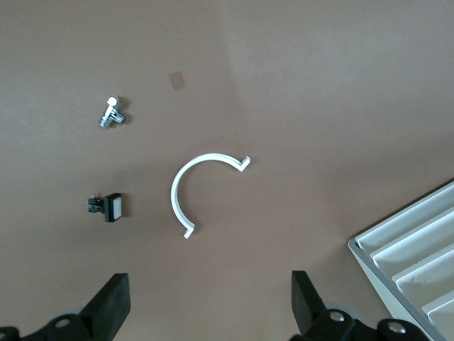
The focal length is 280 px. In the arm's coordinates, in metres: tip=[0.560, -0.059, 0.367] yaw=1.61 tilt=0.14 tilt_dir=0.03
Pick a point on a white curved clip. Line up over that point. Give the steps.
White curved clip: at (213, 156)
Where the gripper would land: (223, 161)
Gap right in the picture ≈ -0.019 m
Gap up in the picture ≈ 0.013 m
Picture right, in the arm's axes = (cos(yaw), sin(yaw)) = (cos(1.61), sin(1.61)) = (-0.039, 0.999)
Picture up, in the arm's axes = (-sin(yaw), cos(yaw)) = (-0.999, -0.039)
Move = gap right × picture right + gap up × picture up = -0.019 × (-0.039, 0.999) + 0.013 × (-0.999, -0.039) = (-0.012, -0.019) m
Target = tip + move = (0.560, -0.059) + (-0.012, -0.019) = (0.548, -0.078) m
Length of the move = √((-0.012)² + (-0.019)²) = 0.022 m
Lined up before moving (within 0.02 m)? 0.022 ≥ 0.02, so no
